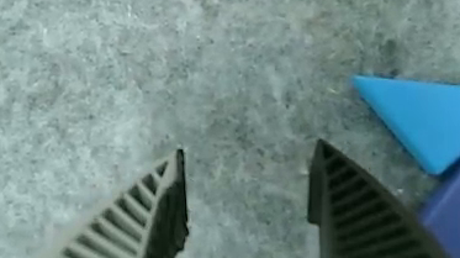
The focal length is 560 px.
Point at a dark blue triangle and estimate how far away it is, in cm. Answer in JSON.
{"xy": [451, 214], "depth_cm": 14.5}
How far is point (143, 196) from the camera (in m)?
0.110
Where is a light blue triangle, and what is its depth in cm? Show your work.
Location: (438, 120)
Edges: (432, 173), (441, 83)
Span in the image = sqrt((441 - 432)**2 + (173 - 83)**2) = 90 px
Real span ~ 2.4 cm
Depth = focal length * real span / span in the image = 560 * 2.4 / 90 = 14.9 cm
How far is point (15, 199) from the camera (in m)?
0.150
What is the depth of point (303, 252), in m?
0.151
